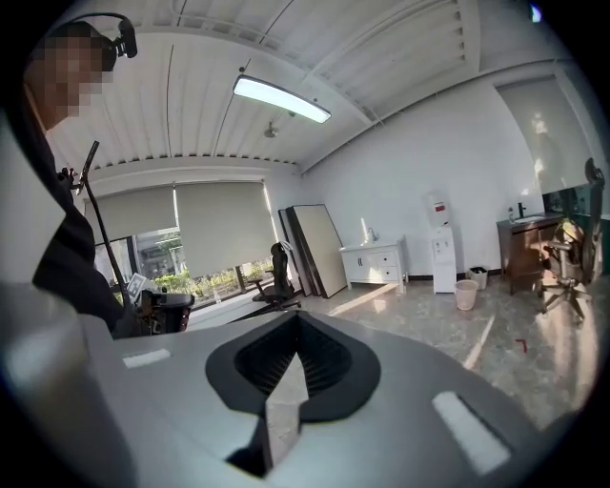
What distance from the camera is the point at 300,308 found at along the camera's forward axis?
7.810 feet

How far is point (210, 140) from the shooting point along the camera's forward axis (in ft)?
5.91

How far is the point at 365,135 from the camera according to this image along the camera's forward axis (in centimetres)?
224.2

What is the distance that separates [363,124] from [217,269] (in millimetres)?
3683

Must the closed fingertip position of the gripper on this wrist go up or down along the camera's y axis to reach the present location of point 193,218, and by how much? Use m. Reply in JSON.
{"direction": "up", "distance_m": 0.441}

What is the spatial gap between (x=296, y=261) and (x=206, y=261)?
1.71 m

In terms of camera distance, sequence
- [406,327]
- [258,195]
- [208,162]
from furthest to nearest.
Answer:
1. [258,195]
2. [208,162]
3. [406,327]

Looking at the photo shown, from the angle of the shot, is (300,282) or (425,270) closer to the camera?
(425,270)

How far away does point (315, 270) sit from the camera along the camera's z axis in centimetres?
265.7

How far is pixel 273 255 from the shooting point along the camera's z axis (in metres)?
2.01

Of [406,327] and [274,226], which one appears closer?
[406,327]

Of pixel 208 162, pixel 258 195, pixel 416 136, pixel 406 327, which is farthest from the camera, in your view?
pixel 258 195

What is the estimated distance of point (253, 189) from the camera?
2981mm

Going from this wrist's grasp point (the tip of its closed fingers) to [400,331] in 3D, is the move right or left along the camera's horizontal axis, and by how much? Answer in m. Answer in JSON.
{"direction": "right", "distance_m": 1.050}

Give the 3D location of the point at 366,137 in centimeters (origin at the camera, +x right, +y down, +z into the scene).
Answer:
(122.7, -194.7, 224.3)

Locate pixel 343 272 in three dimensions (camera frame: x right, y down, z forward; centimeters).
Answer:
(88.8, 66.6, 293.2)

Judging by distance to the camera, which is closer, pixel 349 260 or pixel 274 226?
pixel 349 260

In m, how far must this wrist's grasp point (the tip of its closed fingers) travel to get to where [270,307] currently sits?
2.77

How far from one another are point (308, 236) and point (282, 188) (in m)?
1.38

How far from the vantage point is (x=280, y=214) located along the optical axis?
9.795 ft

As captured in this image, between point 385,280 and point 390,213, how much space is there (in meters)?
1.15

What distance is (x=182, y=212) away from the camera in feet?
6.81

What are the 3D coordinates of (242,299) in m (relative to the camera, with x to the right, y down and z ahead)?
(-1.015, 1.020, 2.276)

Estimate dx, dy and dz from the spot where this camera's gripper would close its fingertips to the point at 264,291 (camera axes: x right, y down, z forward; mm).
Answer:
(-562, 724, 1999)

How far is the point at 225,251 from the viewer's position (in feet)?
8.09

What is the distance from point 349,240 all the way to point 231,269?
2491mm

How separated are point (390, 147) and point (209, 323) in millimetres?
4205
